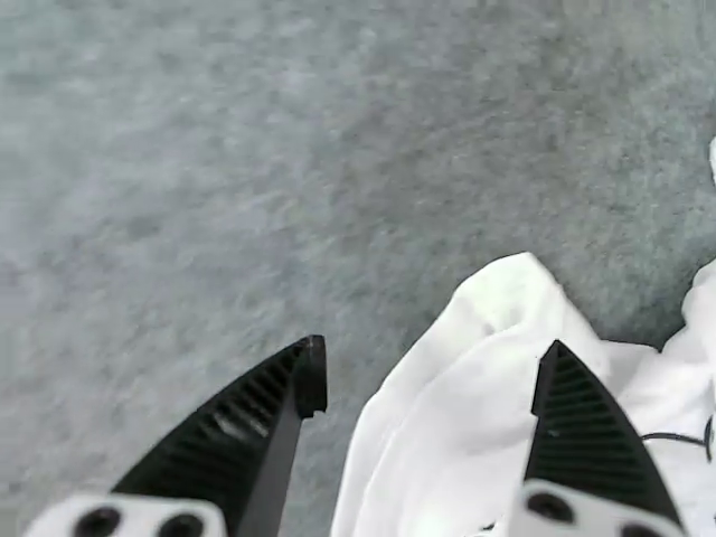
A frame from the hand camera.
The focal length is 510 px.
- Give me the depth of the bare table @ (225, 168). I need it in inches.
= 6.8
- Can you tell how far the surface at (41, 420) is from the camera in inches?
= 7.1
- Say the depth of the surface at (260, 114). I need it in inches.
= 6.7
- Looking at this photo, what's the depth of the surface at (178, 366) in inches?
= 7.1
- Camera distance of the surface at (305, 505) in inches?
= 7.6
